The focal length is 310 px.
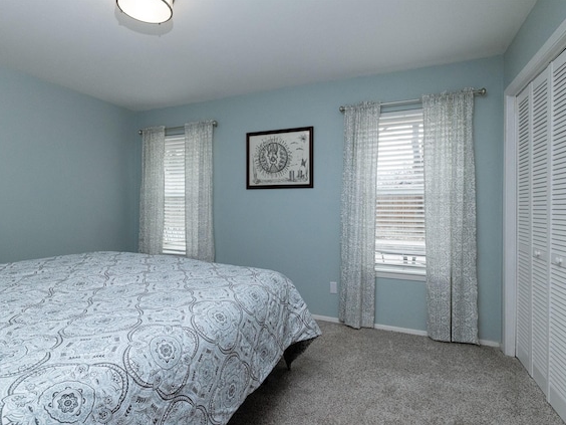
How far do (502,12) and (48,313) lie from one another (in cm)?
316

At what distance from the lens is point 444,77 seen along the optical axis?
2909 mm

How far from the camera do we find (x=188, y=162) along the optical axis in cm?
388

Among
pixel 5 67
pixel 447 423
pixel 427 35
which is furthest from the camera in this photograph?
pixel 5 67

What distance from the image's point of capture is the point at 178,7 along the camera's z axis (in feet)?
6.81

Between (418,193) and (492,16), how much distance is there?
143cm

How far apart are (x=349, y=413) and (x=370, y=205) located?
182cm

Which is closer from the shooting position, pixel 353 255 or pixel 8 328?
pixel 8 328

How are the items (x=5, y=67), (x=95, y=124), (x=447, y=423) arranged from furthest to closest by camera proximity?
(x=95, y=124)
(x=5, y=67)
(x=447, y=423)

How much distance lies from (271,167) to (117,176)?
212 centimetres

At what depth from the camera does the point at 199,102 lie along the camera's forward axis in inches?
155

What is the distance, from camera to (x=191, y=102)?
3974 millimetres

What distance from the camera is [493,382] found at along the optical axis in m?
2.13

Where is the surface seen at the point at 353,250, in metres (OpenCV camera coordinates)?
(0.70, 0.38, 3.12)

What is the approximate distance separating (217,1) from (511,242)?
9.26ft

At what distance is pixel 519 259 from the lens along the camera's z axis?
2.48 meters

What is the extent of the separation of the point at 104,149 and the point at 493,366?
14.9 ft

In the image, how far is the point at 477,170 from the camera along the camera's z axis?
2.79 m

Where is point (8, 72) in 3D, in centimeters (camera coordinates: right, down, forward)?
(-261, -132, 294)

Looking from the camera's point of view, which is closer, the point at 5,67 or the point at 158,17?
the point at 158,17

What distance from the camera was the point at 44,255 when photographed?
3269 millimetres

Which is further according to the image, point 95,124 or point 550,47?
point 95,124

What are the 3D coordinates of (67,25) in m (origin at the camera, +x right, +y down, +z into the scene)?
(-1.58, -1.37, 2.27)
